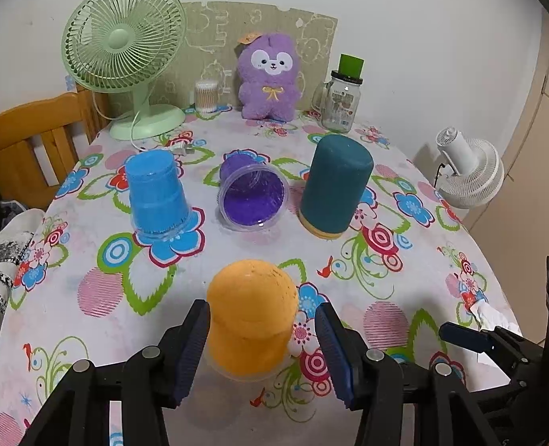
**distance from camera to pixel 119,121? Measure in cm. Number only.**
43.2

**I want to know how far pixel 283,415 is from the camera. Measure in cm. Number only.**
14.7

**How far is pixel 234,160 from me, looking through this camera? Measure in cm. Number only.**
28.3

**What's the distance to pixel 386,53 from the camera position? Measure in cm. Number only.**
53.0

**Report the depth difference of pixel 312,311 with respect to pixel 211,428. Measure in cm. Number only.**
8.7

**need distance pixel 283,415 to pixel 386,53
Measure in cm. Number only.**
80.8

